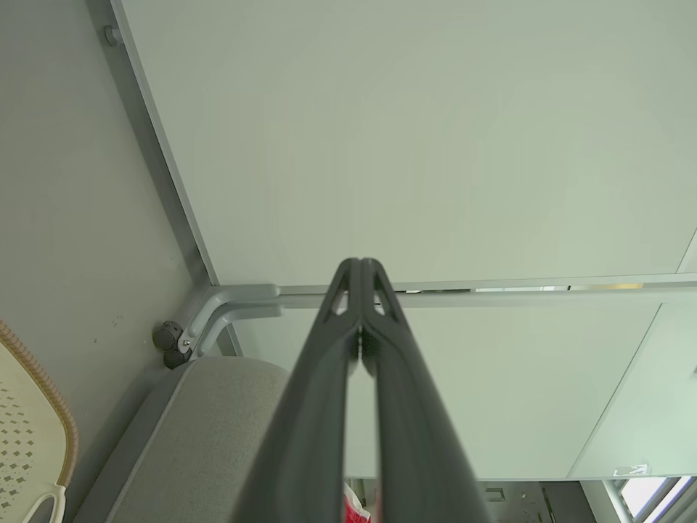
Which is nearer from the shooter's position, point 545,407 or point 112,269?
point 112,269

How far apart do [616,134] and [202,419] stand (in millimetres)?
919

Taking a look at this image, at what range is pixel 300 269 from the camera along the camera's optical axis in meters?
0.890

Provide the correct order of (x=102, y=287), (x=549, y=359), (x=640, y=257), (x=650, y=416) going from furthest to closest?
(x=650, y=416) → (x=549, y=359) → (x=640, y=257) → (x=102, y=287)

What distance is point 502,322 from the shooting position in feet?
3.116

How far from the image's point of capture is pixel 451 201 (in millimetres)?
760

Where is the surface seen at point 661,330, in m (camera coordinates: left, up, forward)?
(-0.839, -0.185, 0.933)

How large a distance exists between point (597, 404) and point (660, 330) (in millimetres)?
333

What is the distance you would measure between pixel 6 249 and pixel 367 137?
23.53 inches

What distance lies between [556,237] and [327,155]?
1.773 ft

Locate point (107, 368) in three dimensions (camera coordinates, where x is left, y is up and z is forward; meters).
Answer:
(0.442, -0.197, 0.650)

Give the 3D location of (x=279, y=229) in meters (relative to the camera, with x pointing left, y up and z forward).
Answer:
(0.160, 0.076, 0.826)

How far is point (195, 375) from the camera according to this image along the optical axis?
27.77 inches

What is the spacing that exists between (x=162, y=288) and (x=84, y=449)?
1.124 ft

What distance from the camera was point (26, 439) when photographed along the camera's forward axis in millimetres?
399

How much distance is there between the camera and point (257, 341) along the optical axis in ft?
3.423

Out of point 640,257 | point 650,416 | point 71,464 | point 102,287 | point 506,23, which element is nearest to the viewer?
point 71,464

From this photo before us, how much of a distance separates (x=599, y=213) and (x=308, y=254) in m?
0.651

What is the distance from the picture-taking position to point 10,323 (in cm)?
47.6

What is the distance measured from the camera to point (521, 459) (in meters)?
1.338

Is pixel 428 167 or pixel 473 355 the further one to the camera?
pixel 473 355

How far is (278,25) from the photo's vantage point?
1.927 ft

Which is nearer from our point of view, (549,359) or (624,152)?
(624,152)
